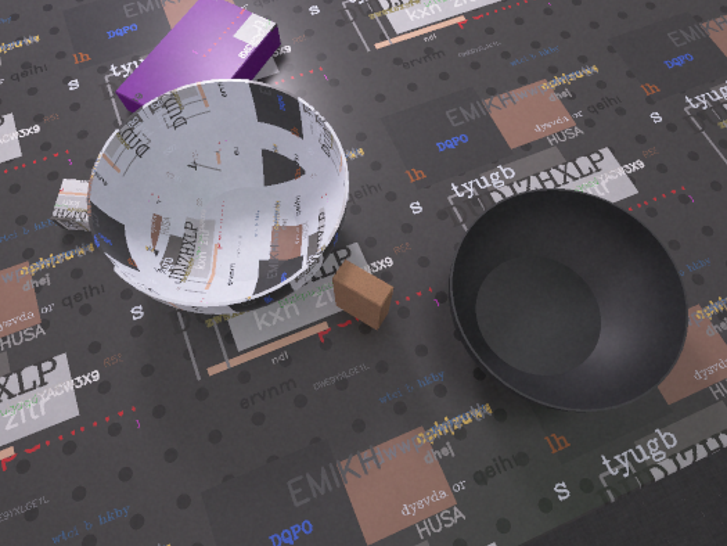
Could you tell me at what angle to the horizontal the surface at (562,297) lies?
0°
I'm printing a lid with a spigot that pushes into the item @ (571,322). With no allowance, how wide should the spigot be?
13.8cm
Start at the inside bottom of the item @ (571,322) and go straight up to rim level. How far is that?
4.6cm
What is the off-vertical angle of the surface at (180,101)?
4°
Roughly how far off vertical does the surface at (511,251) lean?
49°
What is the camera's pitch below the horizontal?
68°
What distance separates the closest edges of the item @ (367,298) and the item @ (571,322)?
3.4cm
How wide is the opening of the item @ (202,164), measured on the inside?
15.1cm
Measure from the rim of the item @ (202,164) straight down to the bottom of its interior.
6.5cm
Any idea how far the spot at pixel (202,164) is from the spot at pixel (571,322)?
28.5cm
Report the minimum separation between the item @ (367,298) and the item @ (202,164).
1.0cm
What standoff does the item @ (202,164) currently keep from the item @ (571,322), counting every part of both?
7.0cm
